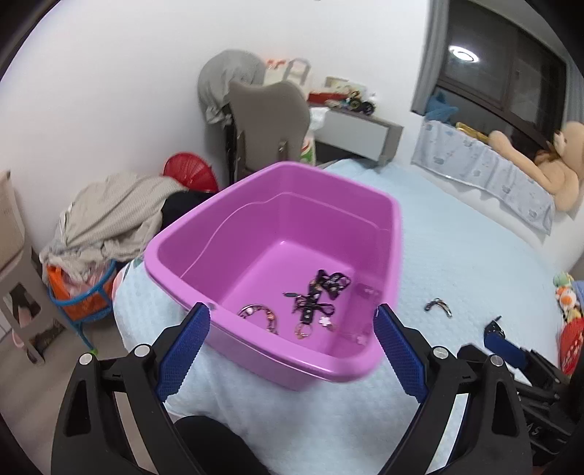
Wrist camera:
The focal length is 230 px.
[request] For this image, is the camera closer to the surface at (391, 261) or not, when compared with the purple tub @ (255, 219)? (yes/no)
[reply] Yes
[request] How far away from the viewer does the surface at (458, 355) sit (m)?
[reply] 0.12
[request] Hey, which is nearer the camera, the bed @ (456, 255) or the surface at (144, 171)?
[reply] bed @ (456, 255)
